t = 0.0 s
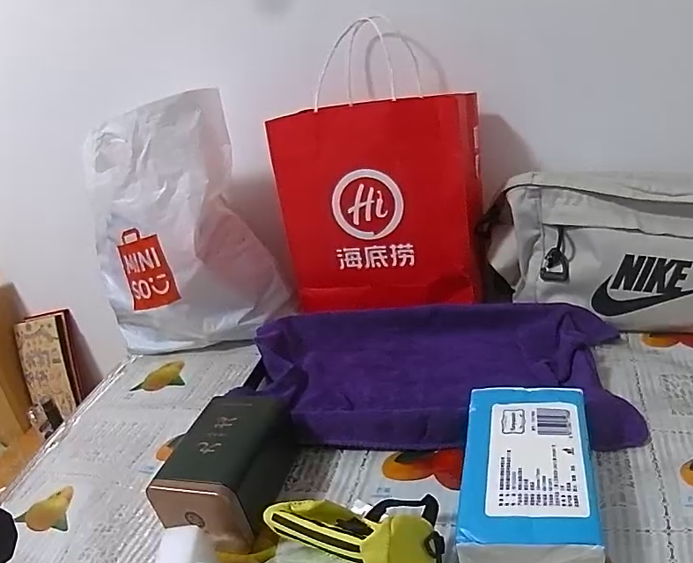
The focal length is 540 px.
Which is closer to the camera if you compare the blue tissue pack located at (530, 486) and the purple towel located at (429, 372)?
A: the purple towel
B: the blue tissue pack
B

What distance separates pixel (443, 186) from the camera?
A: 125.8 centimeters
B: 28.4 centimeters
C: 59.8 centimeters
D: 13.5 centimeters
C

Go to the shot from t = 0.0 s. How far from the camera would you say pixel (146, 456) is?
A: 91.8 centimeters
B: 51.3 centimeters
B

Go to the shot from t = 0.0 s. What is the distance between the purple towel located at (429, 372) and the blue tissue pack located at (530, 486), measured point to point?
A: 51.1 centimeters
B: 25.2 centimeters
B

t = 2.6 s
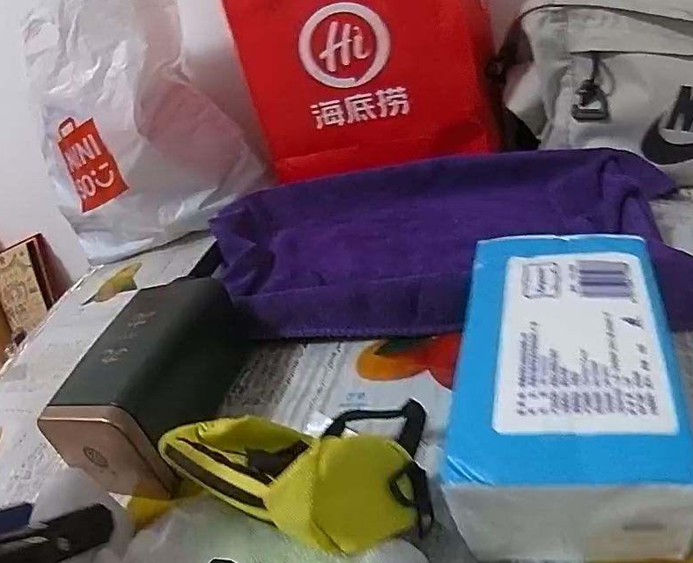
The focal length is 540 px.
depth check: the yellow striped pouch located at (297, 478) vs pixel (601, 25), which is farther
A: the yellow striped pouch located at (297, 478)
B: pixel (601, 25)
B

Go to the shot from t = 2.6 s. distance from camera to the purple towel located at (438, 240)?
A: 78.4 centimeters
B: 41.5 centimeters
B

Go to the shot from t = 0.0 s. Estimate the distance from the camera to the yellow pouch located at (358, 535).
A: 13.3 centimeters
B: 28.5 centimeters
B

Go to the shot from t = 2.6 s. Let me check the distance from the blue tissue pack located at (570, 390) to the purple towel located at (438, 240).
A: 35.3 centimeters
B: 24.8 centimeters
B

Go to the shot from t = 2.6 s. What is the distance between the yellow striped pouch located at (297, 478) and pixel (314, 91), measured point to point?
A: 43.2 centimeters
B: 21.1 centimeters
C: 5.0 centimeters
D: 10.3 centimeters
A

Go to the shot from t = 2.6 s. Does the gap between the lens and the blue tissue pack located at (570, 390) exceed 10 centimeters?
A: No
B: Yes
B

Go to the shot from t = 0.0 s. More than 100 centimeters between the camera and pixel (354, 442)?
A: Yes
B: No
B

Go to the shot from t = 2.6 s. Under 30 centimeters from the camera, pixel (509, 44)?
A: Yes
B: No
B

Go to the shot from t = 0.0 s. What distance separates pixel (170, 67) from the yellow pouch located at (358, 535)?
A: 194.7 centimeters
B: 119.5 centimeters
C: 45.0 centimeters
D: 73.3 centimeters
D

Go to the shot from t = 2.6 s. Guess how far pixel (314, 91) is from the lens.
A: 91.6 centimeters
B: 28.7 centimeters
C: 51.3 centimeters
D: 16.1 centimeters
C

